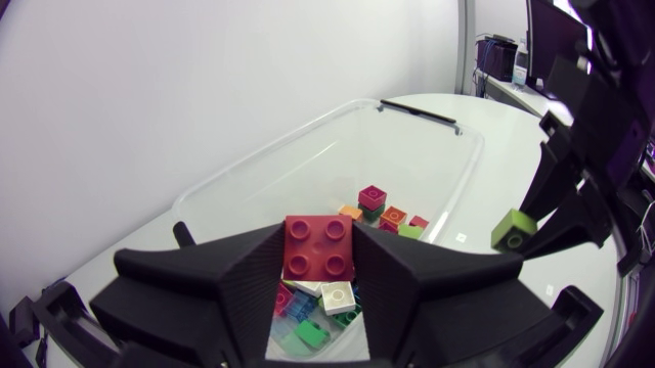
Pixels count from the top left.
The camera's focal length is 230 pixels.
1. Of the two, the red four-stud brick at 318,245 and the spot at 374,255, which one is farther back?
It would be the red four-stud brick at 318,245.
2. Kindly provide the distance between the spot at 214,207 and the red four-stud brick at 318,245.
Approximately 15.1cm.
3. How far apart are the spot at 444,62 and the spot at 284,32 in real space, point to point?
It's about 100.7cm.
